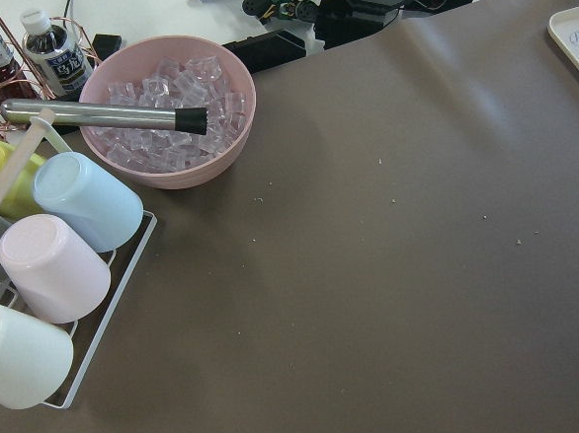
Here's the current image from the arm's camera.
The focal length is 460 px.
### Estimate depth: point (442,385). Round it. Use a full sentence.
The z-distance from the camera to point (442,385) is 0.50m.

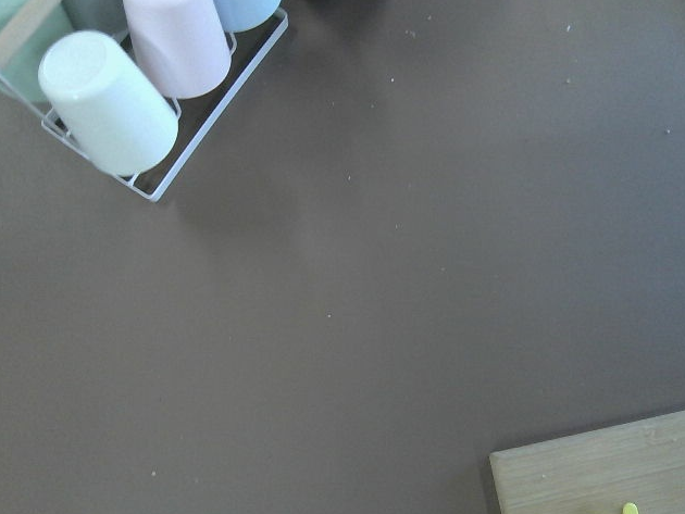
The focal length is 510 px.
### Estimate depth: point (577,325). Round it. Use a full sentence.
The z-distance from the camera to point (577,325) is 0.49m.

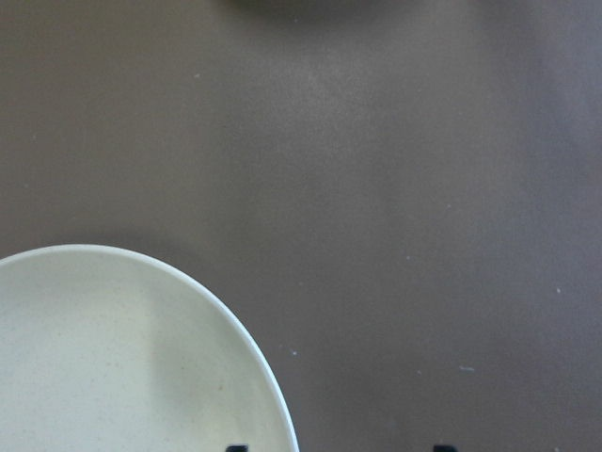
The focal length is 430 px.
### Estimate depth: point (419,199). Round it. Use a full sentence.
The z-distance from the camera to point (419,199) is 0.20m.

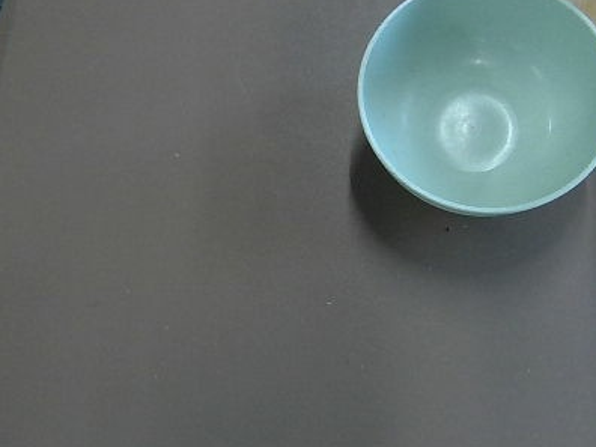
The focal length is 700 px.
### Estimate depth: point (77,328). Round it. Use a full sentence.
The z-distance from the camera to point (77,328) is 0.41m.

